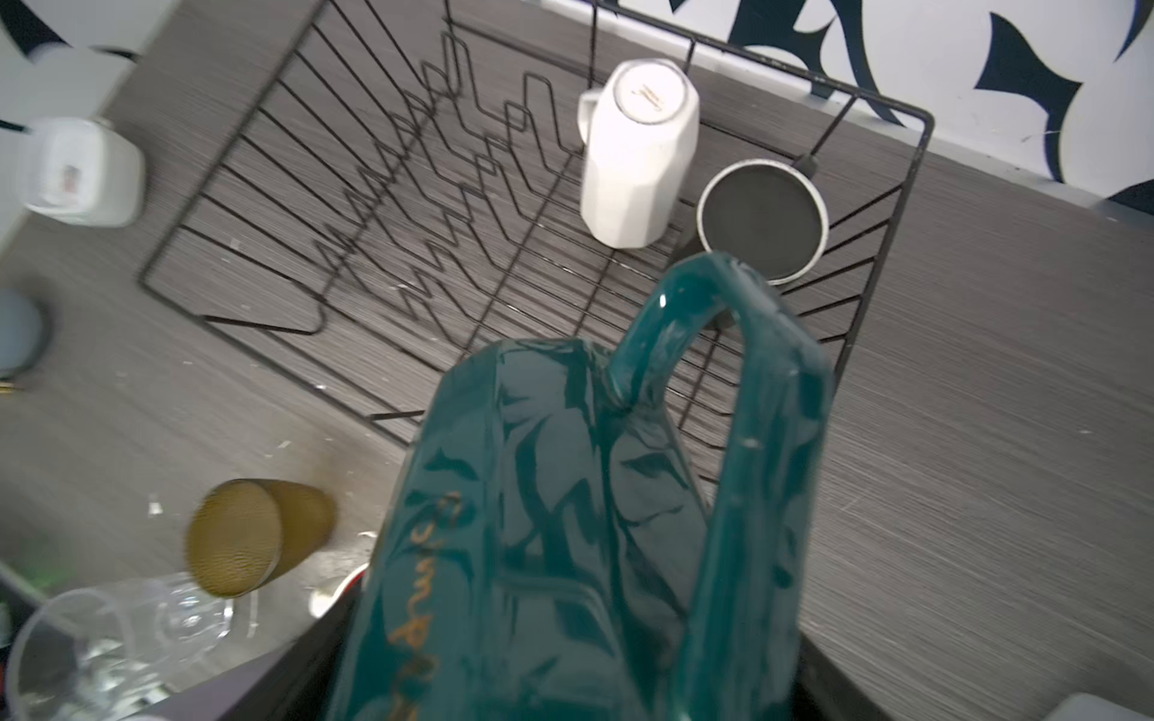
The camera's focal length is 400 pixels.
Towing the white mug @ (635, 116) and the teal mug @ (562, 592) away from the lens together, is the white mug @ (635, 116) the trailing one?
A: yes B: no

B: no

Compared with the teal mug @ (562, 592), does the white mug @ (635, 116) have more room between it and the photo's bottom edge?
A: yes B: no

A: yes

